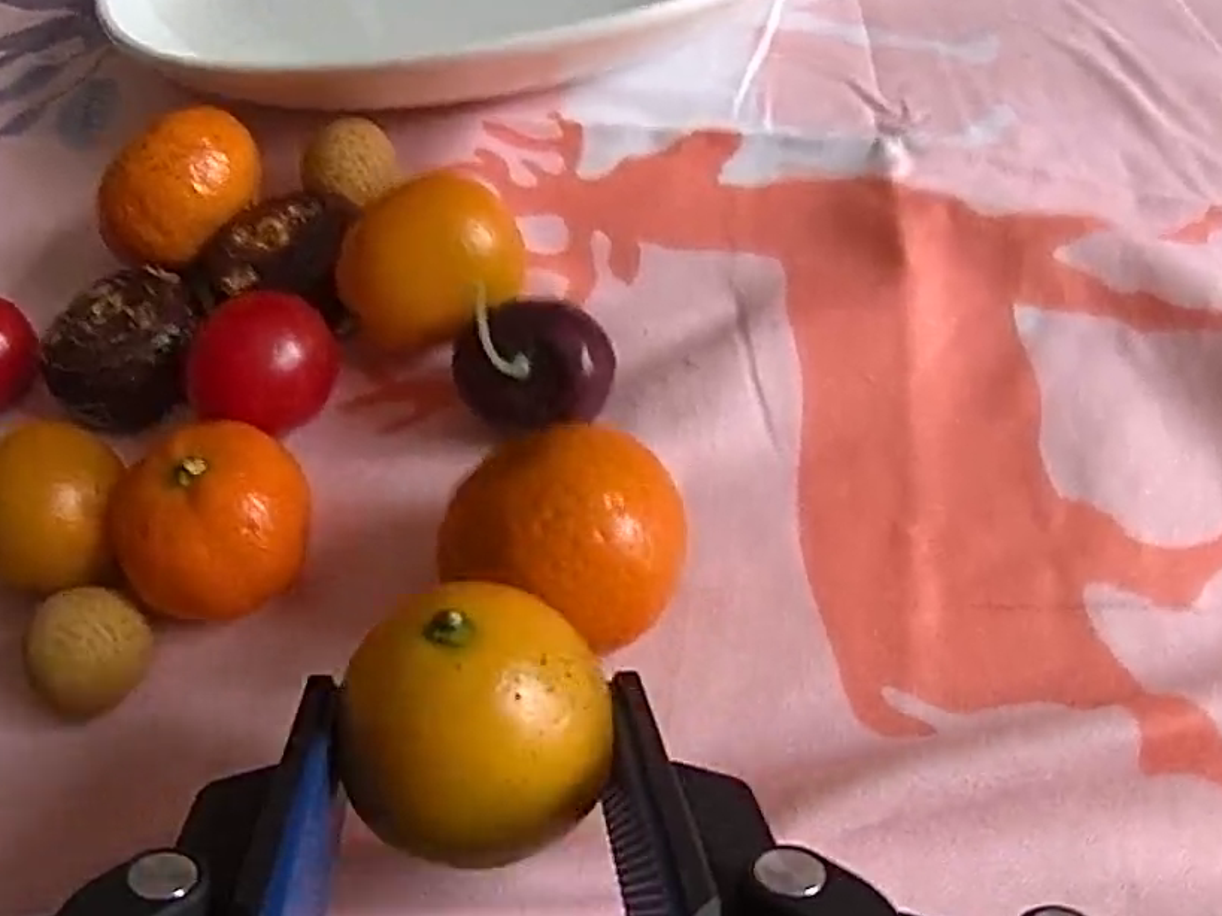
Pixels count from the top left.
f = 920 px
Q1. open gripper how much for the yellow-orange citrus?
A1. About 0.031 meters, judging by the image.

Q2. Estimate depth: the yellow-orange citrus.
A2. It's about 0.096 meters away.

